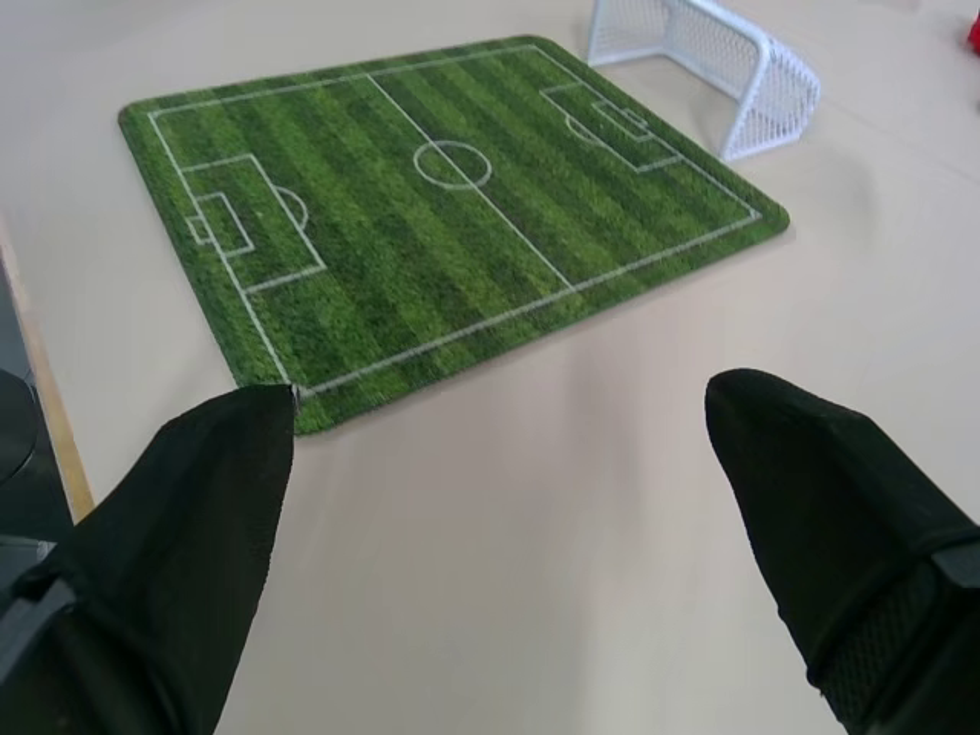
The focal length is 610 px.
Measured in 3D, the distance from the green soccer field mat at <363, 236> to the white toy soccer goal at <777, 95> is 204 millimetres.
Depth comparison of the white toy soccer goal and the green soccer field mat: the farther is the white toy soccer goal.
